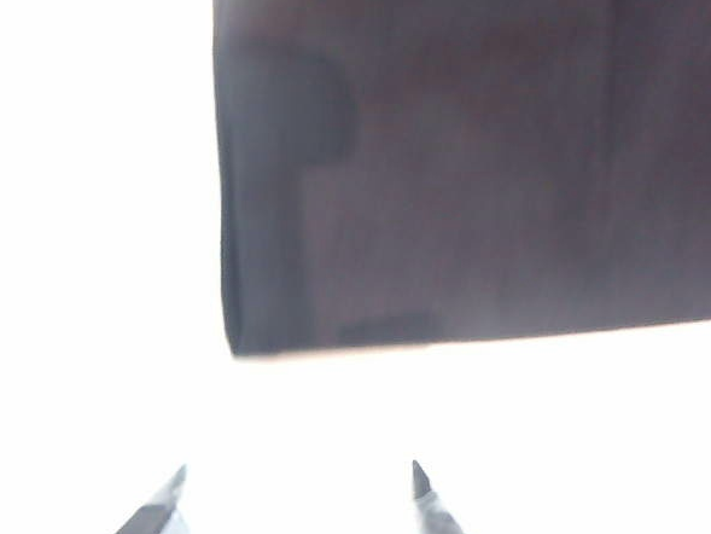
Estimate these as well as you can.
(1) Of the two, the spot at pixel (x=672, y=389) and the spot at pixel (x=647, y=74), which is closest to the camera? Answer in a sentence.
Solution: Of the spot at pixel (x=672, y=389) and the spot at pixel (x=647, y=74), the one in front from the camera's view is the spot at pixel (x=647, y=74).
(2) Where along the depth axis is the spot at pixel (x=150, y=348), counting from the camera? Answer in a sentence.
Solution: The z-distance from the camera to the spot at pixel (x=150, y=348) is 140 millimetres.
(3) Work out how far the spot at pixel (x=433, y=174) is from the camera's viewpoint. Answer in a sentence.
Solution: Looking through the camera, the spot at pixel (x=433, y=174) is about 164 millimetres away.
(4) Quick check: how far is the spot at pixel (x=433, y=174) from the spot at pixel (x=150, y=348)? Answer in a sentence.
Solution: The estimated distance from the spot at pixel (x=150, y=348) to the spot at pixel (x=433, y=174) is 93 millimetres.
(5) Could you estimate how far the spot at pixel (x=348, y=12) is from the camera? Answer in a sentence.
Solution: The distance from the camera to the spot at pixel (x=348, y=12) is 147 millimetres.
